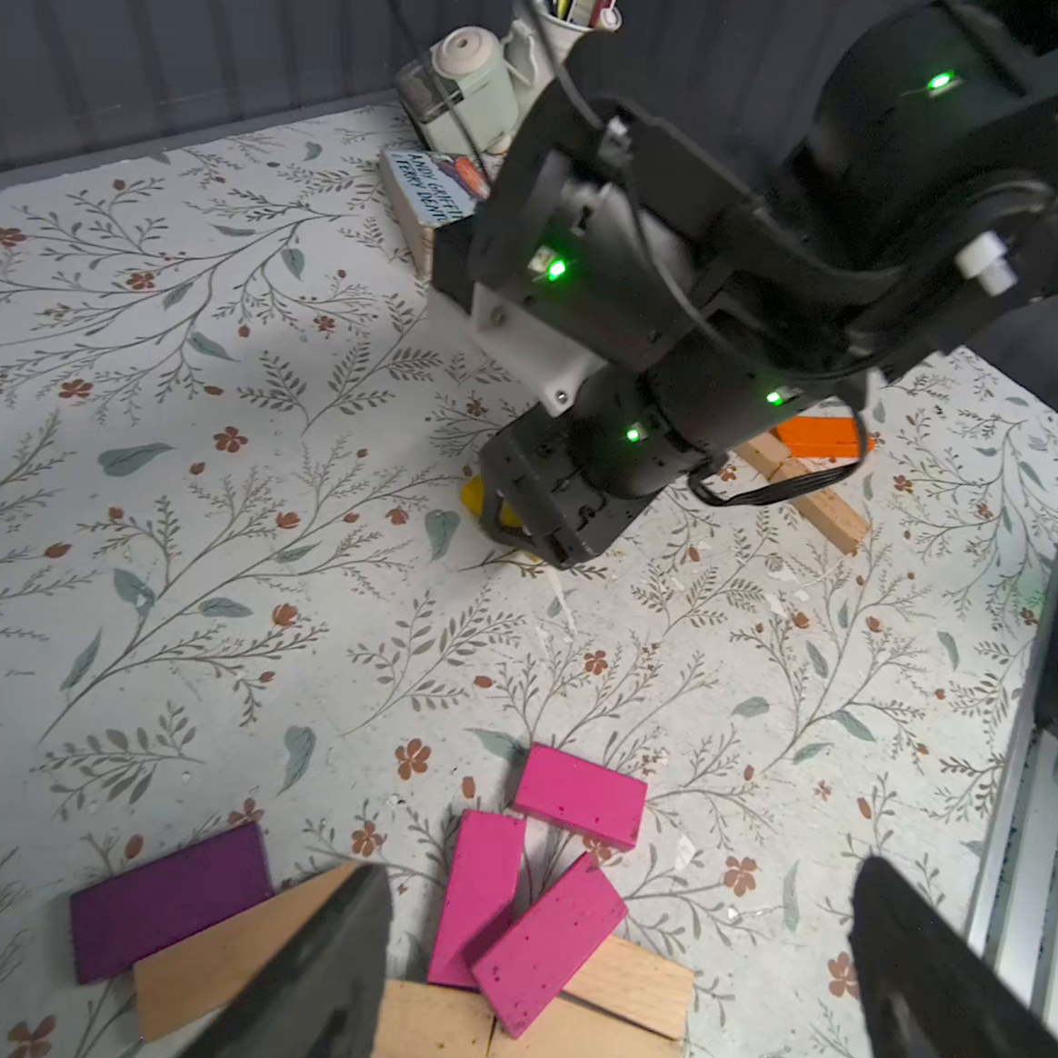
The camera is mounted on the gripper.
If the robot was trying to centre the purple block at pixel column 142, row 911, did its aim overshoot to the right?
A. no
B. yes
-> B.
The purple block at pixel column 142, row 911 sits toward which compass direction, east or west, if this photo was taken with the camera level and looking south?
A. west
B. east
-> B.
